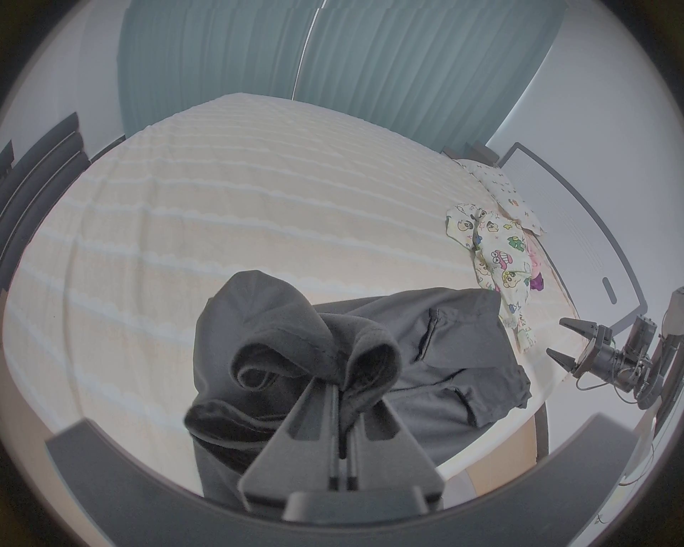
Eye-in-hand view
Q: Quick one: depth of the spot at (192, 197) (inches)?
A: 8.6 in.
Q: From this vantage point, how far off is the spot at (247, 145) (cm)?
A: 34.3 cm.
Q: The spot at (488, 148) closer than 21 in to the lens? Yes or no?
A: No.
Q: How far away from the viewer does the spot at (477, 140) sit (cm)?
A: 125.9 cm.
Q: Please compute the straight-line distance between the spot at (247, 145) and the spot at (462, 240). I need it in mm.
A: 552 mm.
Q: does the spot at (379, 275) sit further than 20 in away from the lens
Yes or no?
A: No.
